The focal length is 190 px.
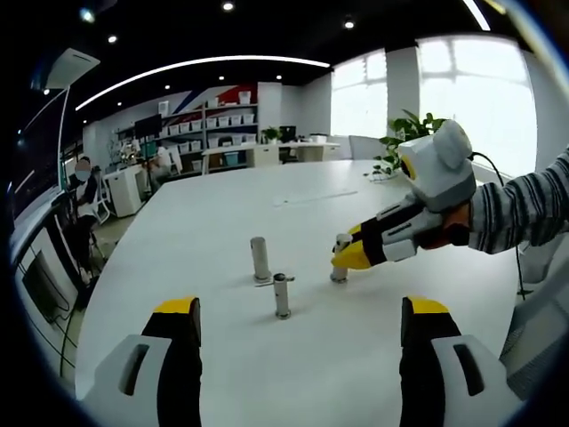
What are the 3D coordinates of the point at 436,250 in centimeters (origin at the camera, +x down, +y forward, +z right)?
(6.6, 29.9, 28.5)

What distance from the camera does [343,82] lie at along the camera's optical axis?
333.0 cm

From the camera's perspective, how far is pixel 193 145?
4.199 m

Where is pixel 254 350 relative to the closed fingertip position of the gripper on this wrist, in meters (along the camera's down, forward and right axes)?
(0.079, 0.042, -0.046)

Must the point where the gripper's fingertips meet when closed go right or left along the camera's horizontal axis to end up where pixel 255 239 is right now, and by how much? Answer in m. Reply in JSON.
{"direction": "left", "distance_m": 0.054}

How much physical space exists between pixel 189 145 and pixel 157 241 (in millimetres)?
4974

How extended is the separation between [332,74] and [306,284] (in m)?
4.964

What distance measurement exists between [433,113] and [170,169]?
484.1 centimetres

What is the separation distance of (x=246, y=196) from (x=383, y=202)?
16.98 inches

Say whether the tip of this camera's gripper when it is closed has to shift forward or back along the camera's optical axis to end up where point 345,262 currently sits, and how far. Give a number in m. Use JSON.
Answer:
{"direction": "forward", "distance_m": 0.087}

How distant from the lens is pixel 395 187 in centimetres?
69.8

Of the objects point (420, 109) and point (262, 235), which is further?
point (420, 109)

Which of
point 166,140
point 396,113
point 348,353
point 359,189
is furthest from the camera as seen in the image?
point 166,140

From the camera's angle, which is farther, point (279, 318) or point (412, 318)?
point (279, 318)

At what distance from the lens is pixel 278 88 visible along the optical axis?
183.81 inches

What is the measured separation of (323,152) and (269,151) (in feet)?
3.291

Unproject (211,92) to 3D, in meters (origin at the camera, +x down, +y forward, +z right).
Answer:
(-3.580, 4.141, -2.433)

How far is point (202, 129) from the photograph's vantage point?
4092mm

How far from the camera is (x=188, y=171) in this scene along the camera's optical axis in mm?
4288

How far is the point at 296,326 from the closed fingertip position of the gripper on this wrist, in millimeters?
96

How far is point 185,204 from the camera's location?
0.541 meters

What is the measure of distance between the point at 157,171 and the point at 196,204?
3.680 meters

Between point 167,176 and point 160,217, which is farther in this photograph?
point 167,176

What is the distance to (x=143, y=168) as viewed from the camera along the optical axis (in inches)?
107.38

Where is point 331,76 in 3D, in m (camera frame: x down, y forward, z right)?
(-3.479, 3.619, 0.868)

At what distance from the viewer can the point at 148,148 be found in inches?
101.40

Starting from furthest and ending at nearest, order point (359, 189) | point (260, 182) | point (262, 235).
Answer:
point (260, 182), point (359, 189), point (262, 235)
